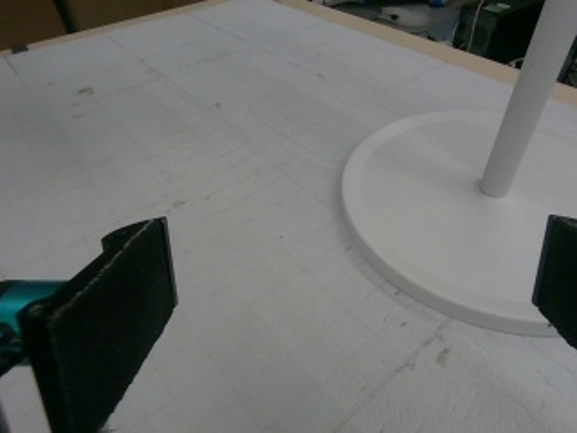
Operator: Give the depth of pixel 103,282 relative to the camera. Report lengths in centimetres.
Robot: ~6.8 cm
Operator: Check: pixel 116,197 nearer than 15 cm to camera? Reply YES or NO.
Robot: NO
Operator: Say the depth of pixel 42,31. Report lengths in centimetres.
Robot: ~159.3 cm
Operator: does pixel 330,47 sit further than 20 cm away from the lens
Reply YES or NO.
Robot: YES
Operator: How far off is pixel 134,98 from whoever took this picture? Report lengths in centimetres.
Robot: ~41.3 cm
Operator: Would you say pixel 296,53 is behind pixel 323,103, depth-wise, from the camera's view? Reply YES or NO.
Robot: YES
